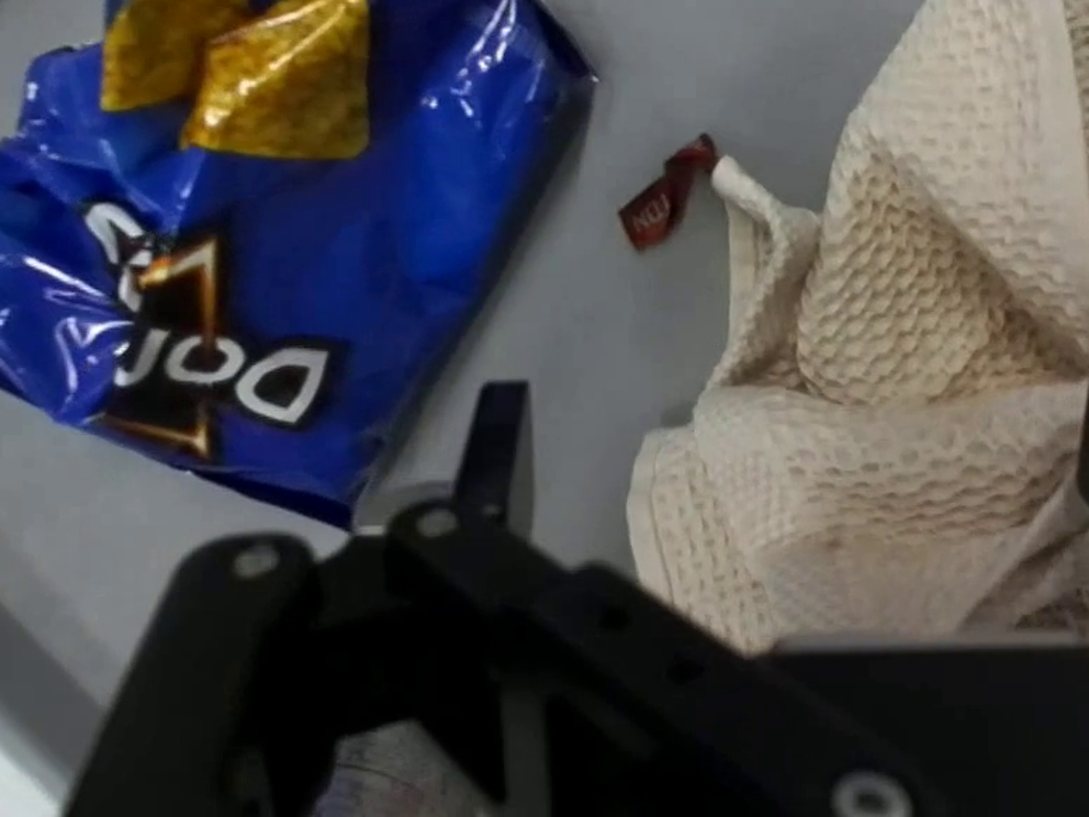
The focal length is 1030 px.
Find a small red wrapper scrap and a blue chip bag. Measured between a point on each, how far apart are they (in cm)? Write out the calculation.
Small red wrapper scrap: pixel (667, 195), depth ≈ 25.2 cm
Blue chip bag: pixel (410, 215), depth ≈ 22.0 cm
Offset across the image ≈ 5.7 cm
Depth offset = 25.2 - 22.0 = 3.2 cm
Distance = sqrt(offset across the image^2 + depth offset^2) = sqrt(5.7^2 + 3.2^2) = 6.5 cm
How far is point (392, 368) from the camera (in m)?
0.234
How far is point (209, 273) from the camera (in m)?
0.202
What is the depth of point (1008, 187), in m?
0.185
